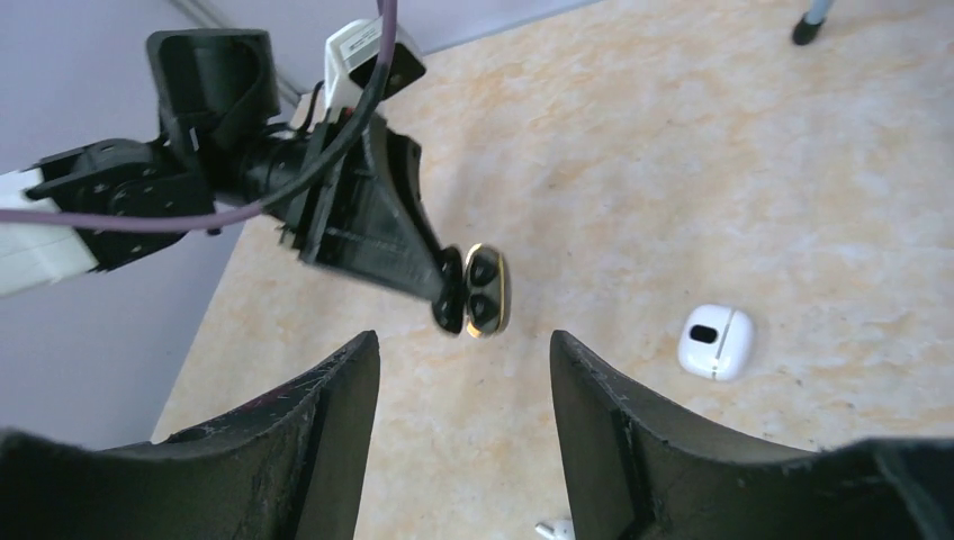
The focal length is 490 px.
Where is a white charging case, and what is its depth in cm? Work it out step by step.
Position in the image: (717, 338)
Endpoints: (704, 377), (728, 306)
Apparent span = √((728 − 704)² + (377 − 306)²) = 75 px
Real span ≈ 5.3 cm
Distance = focal length × real span ÷ apparent span = 490 × 5.3 ÷ 75 = 34.6 cm
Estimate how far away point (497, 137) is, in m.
0.57
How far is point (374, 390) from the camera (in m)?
0.14
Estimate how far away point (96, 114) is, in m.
0.68
